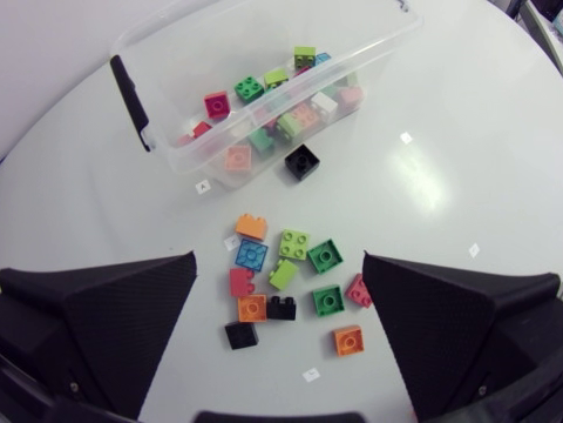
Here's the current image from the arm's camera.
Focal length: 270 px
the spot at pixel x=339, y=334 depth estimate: 11.0 in
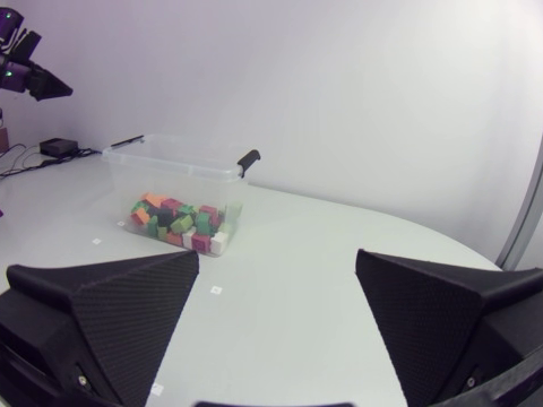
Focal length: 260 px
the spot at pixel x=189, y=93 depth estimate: 29.6 in
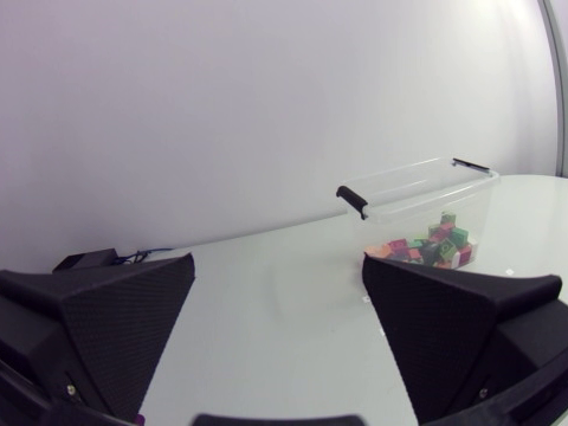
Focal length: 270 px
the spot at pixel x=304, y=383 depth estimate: 12.3 in
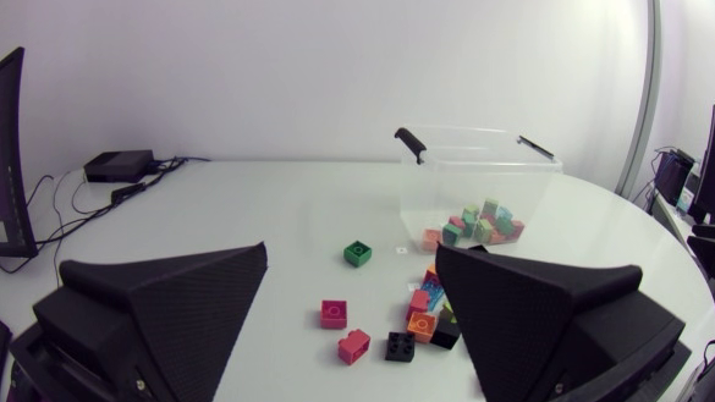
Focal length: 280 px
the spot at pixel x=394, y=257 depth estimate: 17.7 in
